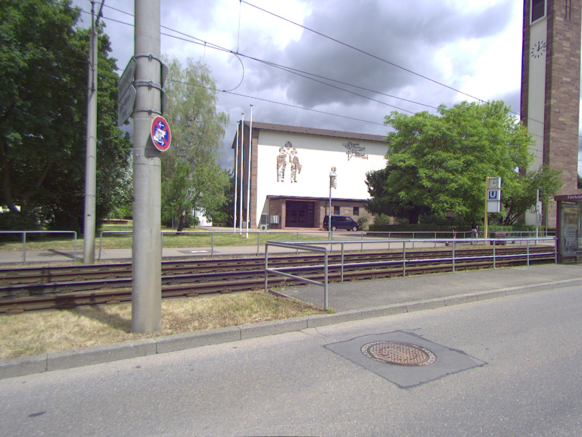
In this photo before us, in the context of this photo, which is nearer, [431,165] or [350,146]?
[431,165]

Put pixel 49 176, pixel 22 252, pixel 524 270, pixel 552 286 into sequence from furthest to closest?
pixel 49 176 → pixel 22 252 → pixel 524 270 → pixel 552 286

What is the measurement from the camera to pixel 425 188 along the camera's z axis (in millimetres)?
26820

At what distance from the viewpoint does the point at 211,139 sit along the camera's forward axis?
102ft

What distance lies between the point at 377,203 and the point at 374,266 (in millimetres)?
19339

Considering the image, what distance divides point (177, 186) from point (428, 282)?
1779 cm

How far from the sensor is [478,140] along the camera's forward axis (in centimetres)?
2608

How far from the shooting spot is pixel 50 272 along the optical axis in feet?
28.4

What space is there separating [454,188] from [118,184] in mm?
22164

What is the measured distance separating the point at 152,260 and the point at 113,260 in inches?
62.2

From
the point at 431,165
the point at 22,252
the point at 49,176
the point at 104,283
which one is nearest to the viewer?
the point at 104,283

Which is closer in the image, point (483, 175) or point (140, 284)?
point (140, 284)

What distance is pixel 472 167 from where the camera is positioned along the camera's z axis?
2609 cm

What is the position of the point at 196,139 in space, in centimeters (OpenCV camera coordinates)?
(-801, -642, 3030)

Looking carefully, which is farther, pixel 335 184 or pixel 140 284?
pixel 335 184

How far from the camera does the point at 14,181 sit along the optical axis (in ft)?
53.4

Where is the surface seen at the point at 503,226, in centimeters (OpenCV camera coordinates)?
(1974, 70, 3371)

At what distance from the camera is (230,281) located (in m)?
8.05

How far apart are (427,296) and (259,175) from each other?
4760 cm

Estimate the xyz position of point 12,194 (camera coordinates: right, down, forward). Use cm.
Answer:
(-1449, -119, 1833)

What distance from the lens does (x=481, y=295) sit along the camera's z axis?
715 cm

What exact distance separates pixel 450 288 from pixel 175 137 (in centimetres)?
2667

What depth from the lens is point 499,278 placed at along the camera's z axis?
28.1ft
